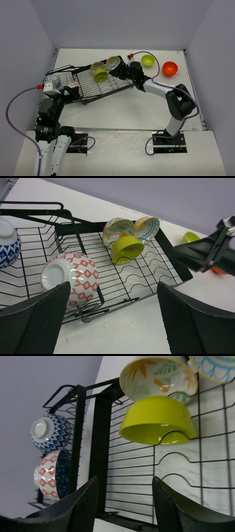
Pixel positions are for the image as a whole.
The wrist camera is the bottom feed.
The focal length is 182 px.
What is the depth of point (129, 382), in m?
0.30
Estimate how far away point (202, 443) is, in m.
0.27
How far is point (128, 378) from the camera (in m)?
0.29
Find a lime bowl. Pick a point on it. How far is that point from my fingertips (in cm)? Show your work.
Where the fingertips would meet: pixel (125, 477), depth ≈ 14.9 cm
Lime bowl: pixel (158, 420), depth ≈ 22.1 cm
Forward = object depth - fingertip depth = 22.1 - 14.9 = 7.2 cm
Right of the fingertips ≈ 3.9 cm
Down from the fingertips ≈ -6.1 cm
Distance = sqrt(forward^2 + right^2 + down^2) = sqrt(7.2^2 + 3.9^2 + (-6.1)^2) = 10.2 cm
